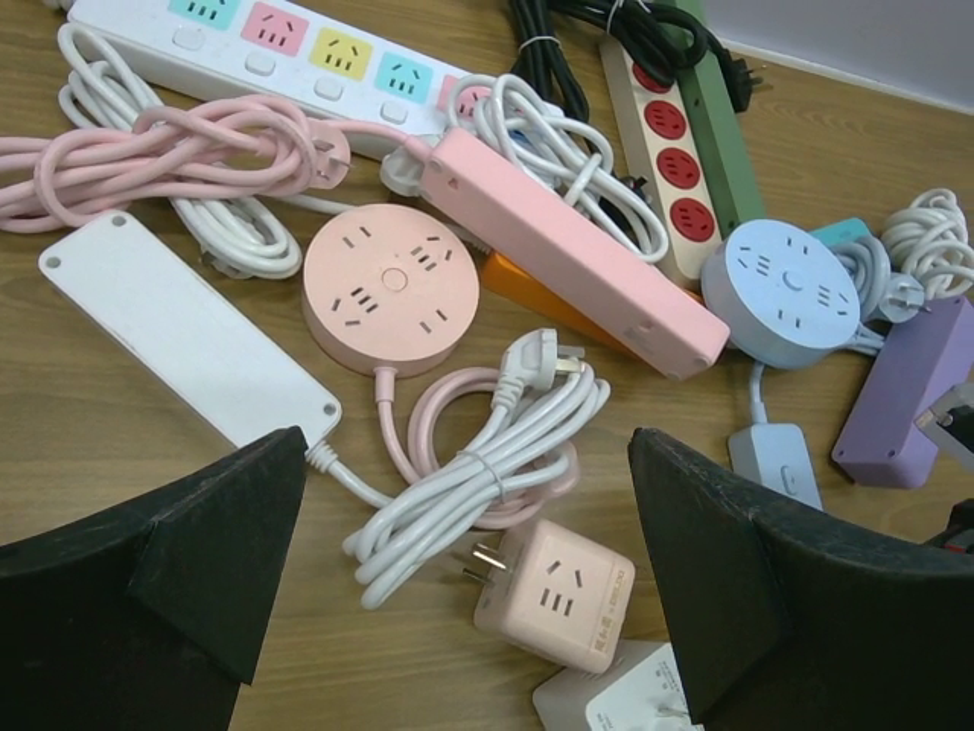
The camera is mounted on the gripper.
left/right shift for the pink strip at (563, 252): Right by 4.6 cm
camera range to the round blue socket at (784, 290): 37.6 cm
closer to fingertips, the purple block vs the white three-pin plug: The white three-pin plug
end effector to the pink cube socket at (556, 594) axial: 1.3 cm
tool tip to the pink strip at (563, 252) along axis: 17.7 cm
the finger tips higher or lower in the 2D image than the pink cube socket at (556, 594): Higher
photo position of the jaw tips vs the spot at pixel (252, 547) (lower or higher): Higher
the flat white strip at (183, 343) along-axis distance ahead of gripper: 11.1 cm
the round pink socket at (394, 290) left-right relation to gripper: Left
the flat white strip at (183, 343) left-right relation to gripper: Left
